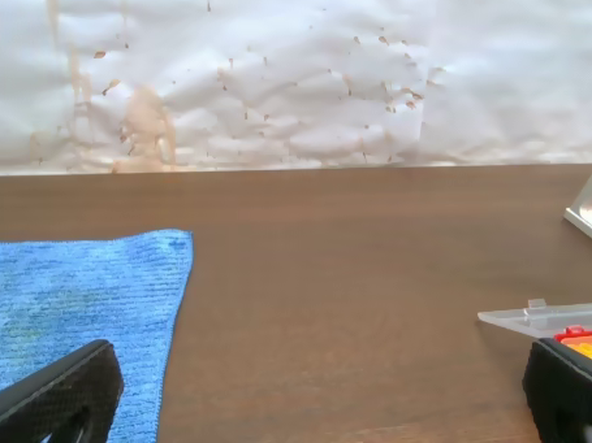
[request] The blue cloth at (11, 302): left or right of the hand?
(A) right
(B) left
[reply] B
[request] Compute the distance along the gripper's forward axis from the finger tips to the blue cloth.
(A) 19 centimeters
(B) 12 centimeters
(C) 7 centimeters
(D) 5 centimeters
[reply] A
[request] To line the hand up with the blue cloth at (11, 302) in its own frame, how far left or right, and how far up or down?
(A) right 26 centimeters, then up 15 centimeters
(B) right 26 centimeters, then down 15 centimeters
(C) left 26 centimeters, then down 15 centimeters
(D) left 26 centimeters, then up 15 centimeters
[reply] C
